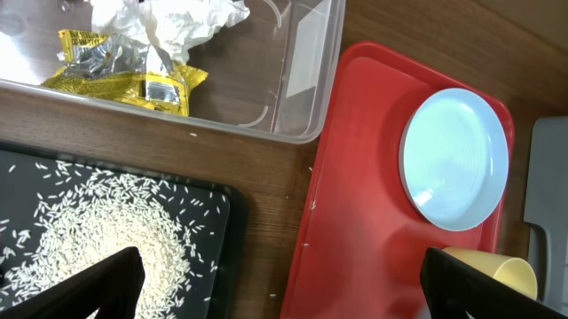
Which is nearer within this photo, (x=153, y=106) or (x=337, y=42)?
(x=337, y=42)

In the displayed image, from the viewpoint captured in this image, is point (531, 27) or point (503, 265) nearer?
point (503, 265)

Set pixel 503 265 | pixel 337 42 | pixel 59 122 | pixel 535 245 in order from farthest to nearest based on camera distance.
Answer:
1. pixel 535 245
2. pixel 503 265
3. pixel 59 122
4. pixel 337 42

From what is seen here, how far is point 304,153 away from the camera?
1.059ft

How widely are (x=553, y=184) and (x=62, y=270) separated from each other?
61.1 cm

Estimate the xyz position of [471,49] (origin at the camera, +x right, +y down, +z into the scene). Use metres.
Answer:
(0.270, -0.161, 0.411)

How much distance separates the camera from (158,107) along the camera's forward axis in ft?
0.834

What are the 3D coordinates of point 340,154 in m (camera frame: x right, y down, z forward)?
(0.065, -0.007, 0.335)

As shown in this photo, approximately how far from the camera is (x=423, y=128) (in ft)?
1.222

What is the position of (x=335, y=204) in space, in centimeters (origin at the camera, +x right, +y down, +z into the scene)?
(5.9, 5.0, 33.2)

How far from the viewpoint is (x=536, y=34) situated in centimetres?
45.8

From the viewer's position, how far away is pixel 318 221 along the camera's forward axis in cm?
32.5

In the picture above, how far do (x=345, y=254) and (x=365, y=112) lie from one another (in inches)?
6.69

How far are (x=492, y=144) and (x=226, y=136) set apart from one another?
1.214 feet

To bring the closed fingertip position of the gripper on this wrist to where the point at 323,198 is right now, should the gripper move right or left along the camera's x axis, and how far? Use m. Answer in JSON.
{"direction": "right", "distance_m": 0.045}

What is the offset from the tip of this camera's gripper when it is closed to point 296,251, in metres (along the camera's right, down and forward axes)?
(0.014, 0.065, 0.219)

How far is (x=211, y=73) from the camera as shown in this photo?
11.41 inches

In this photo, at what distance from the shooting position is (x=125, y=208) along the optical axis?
0.852 feet

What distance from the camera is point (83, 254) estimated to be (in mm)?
248

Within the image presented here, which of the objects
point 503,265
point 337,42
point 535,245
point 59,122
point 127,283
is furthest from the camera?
point 535,245

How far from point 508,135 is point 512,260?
199 millimetres

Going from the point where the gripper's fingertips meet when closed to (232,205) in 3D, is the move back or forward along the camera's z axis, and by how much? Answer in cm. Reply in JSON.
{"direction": "forward", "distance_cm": 19.7}

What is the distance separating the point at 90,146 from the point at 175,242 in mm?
115

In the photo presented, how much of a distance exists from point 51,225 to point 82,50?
14.8 centimetres

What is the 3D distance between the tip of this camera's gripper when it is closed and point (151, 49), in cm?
20.8

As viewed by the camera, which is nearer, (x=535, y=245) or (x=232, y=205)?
(x=232, y=205)

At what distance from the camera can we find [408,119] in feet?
1.210
